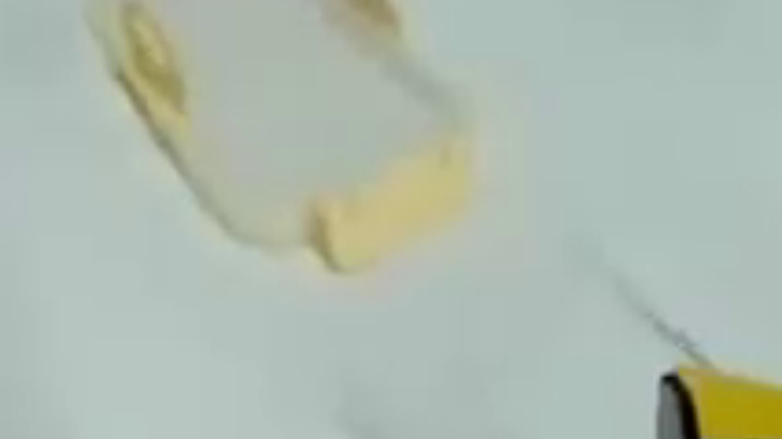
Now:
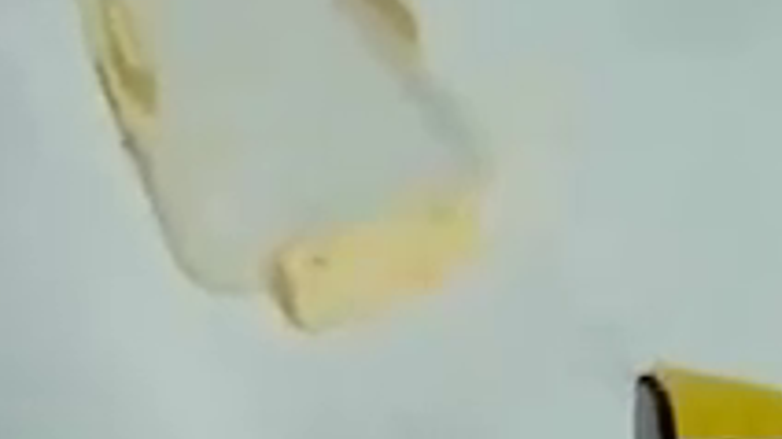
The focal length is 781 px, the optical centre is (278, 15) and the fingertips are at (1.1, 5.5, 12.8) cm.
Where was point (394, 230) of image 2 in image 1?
[404, 186]
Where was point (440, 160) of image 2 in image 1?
[427, 125]
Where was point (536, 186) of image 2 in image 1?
[518, 143]
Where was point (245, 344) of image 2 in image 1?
[289, 289]
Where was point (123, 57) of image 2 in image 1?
[149, 63]
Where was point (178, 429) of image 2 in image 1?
[245, 365]
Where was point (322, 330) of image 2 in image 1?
[357, 271]
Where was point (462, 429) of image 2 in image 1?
[490, 342]
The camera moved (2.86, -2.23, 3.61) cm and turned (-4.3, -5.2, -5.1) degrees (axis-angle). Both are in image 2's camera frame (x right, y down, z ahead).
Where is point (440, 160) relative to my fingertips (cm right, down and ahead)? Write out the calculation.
In image 1: (427, 125)
Lens distortion: small
Without the rotation = (427, 125) rotated by (4.3, 5.2, 5.1) degrees = (492, 84)
Parallax in y = 84 - 160 = -76 px
Pixels from centre = 84 - 15 = 69 px
Depth = (focal length * move down - pixels from centre * move ahead) / parallax = (781 * (-2.23) - 69 * 3.61) / (-76) = (-1741.63 - 249.09) / (-76) = -1990.72 / (-76) = 26.2 cm
Right of the camera ~ 5.6 cm
Down from the camera ~ 5.0 cm
From the fingertips = (right, down, depth) - fingertips = (5.6, 5.0, 26.2) - (1.1, 5.5, 12.8) = (4.5, -0.5, 13.4) cm
Between the fingers? no
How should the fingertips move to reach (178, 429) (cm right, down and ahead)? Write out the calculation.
In image 1: (245, 365)
Lens distortion: too large to triangulate
Depth by eye ~ 18.2 cm
Right of the camera ~ -2.6 cm
Down from the camera ~ 10.8 cm
From the fingertips = (right, down, depth) - fingertips = (-2.6, 10.8, 18.2) - (1.1, 5.5, 12.8) = (-3.7, 5.3, 5.4) cm
Between the fingers? no
